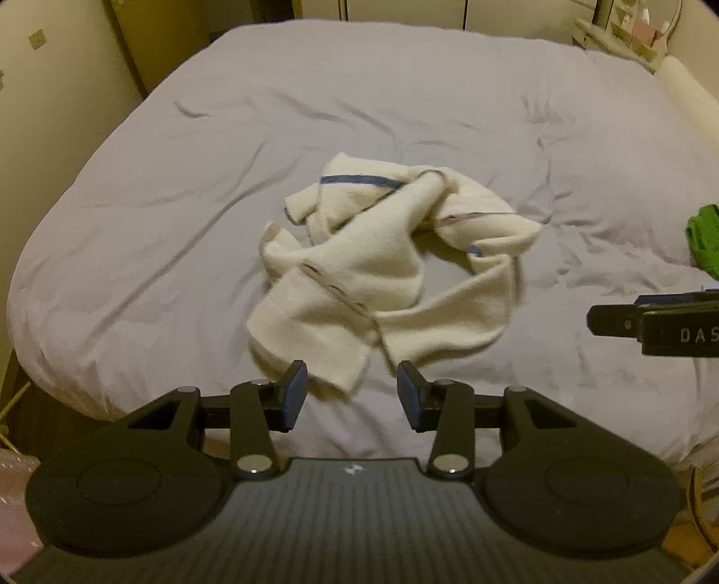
- Can you tell how far pixel (258, 69) is from the camera? Roughly is fine.
- It's about 72 centimeters away.
- what is distance of pixel (419, 53) to the camera
Roughly is fine.
- Its depth is about 76 centimeters.
- I want to know how far pixel (274, 327) is from the camera. Roughly is fine.
- Its depth is about 36 centimeters.
- Is pixel (381, 189) less than 30 centimeters from the camera?
- no
- Tell me the distance between the camera and pixel (619, 358). Roughly is fine.
- About 37 centimeters.
- Estimate the real-world distance between pixel (253, 243) and pixel (178, 51). Roughly is fine.
- That's roughly 168 centimeters.
- Pixel (178, 51): more than 90 centimeters from the lens or not?
- yes
- What is the true 3D distance from pixel (619, 358) to pixel (419, 53)? Roughly is fine.
- The distance is about 89 centimeters.
